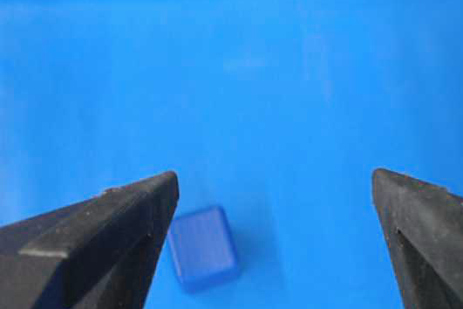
To fit around the blue block located at (202, 246), the fingers should spread 3.7 cm.
From where the picture was taken, the blue block located at (202, 246) is about 34.5 cm away.
